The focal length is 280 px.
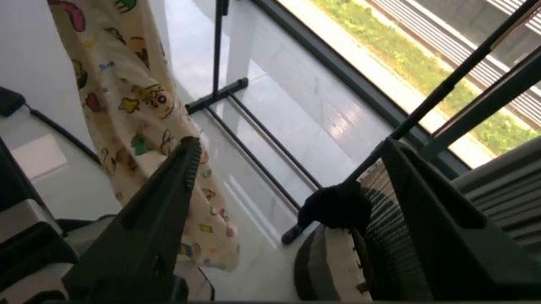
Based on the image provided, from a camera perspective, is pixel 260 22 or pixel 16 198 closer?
pixel 16 198

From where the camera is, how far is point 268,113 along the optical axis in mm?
1305

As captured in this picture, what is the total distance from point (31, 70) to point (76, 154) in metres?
0.478

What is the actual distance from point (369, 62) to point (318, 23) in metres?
0.367

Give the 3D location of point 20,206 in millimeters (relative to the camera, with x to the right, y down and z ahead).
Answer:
(-420, 92, 451)

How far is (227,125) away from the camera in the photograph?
1232 mm

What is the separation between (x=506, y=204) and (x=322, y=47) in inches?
43.37

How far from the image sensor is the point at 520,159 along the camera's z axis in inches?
36.56

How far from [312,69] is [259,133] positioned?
0.542 meters

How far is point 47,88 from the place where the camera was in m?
1.101

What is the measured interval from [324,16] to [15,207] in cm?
152.2

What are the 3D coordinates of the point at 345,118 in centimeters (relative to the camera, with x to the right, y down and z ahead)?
(37.4, -16.8, 137.4)

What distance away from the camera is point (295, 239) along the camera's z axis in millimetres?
1013

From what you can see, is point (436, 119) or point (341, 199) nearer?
point (341, 199)

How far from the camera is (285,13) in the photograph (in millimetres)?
1617

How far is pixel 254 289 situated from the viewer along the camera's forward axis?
926 millimetres

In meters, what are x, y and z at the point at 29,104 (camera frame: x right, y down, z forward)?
(-0.954, -0.187, 1.061)

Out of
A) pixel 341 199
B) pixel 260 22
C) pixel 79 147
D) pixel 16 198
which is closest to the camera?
pixel 16 198

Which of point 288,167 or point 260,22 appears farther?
point 260,22

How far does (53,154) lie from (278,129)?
887 mm

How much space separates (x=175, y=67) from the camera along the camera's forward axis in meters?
1.343

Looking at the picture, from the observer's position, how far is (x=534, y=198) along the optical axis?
3.017 feet

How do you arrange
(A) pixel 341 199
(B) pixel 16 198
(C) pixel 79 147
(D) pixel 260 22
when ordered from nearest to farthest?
(B) pixel 16 198 → (A) pixel 341 199 → (C) pixel 79 147 → (D) pixel 260 22
